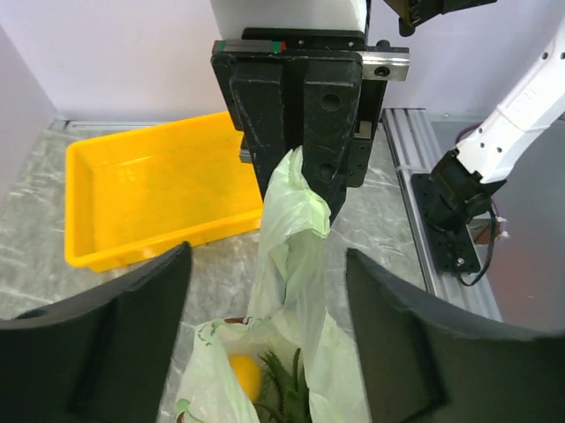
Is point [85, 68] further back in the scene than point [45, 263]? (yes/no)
yes
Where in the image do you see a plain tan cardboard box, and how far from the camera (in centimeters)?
This image doesn't seem to have a plain tan cardboard box in it.
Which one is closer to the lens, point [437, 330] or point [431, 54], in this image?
point [437, 330]
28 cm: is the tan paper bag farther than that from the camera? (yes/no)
I can't find the tan paper bag in this picture.
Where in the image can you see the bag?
[296, 217]
